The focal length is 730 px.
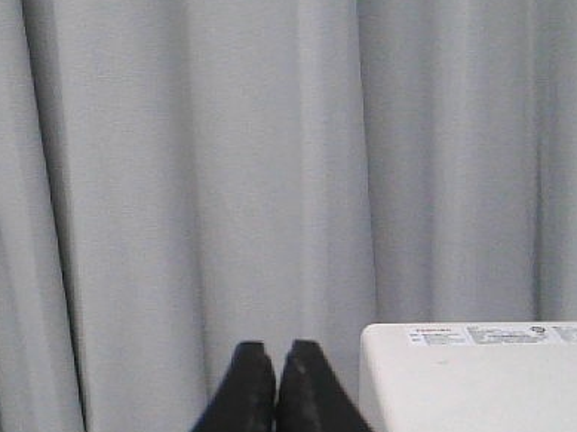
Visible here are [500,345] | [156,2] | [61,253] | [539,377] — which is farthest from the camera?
[61,253]

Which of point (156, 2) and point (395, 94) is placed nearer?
point (156, 2)

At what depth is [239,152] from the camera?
2.014 feet

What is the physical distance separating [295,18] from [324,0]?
26 millimetres

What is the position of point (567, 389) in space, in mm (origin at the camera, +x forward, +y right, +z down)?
(384, 143, 89)

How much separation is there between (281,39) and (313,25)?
4.4 cm

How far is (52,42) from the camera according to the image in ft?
1.847

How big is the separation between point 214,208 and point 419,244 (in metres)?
0.180

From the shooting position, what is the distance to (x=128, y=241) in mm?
596

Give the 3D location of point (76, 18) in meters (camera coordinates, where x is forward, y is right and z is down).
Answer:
(0.548, -0.161, -0.149)

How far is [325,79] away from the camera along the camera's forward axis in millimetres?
560

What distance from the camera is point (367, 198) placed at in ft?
1.970

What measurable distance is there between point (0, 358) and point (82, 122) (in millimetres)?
219

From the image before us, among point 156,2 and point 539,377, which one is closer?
point 539,377

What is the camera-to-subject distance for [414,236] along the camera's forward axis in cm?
63.8

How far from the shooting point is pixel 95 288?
60.3 cm

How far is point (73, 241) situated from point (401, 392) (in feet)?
1.066

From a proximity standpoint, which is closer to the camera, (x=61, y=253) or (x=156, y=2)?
(x=156, y=2)

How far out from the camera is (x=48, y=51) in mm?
566

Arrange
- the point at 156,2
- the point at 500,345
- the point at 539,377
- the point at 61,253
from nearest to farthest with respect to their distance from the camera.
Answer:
the point at 539,377, the point at 500,345, the point at 156,2, the point at 61,253

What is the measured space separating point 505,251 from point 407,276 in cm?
8.6

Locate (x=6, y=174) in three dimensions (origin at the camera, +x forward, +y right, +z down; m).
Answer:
(0.574, -0.222, -0.033)

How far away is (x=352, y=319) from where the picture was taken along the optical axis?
0.617m
